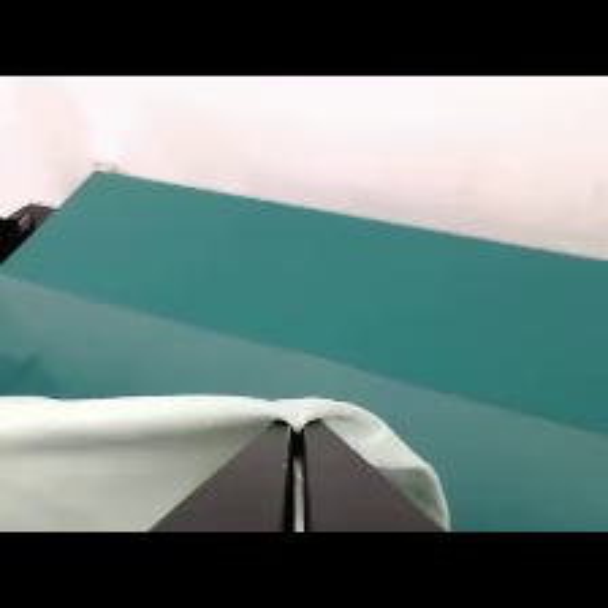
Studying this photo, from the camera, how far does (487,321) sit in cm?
89.3

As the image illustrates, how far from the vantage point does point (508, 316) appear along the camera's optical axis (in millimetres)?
893

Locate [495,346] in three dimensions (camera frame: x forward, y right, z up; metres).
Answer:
(0.861, 0.320, -0.012)

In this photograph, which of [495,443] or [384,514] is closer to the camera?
[384,514]

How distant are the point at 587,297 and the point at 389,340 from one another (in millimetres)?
292

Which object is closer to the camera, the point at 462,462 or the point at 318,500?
the point at 318,500

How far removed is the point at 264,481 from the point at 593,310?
0.89 m

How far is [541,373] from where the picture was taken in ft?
2.68

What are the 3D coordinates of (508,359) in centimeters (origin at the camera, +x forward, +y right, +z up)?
(84.0, 33.0, -3.0)

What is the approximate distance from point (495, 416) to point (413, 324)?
7.45 inches

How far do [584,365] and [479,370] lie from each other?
13.3 centimetres

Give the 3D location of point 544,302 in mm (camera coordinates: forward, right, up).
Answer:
(901, 405, 51)

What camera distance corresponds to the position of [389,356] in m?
0.87

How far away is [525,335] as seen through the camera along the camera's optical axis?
2.842 feet

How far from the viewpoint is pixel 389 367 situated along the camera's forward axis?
85.9 centimetres

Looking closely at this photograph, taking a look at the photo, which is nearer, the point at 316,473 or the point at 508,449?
the point at 316,473

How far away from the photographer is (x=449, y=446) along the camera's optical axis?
2.479 ft

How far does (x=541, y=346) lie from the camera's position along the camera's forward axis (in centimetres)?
84.9

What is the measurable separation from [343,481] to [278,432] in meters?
0.03

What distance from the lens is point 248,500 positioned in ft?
0.37

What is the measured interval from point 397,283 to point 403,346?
0.13m
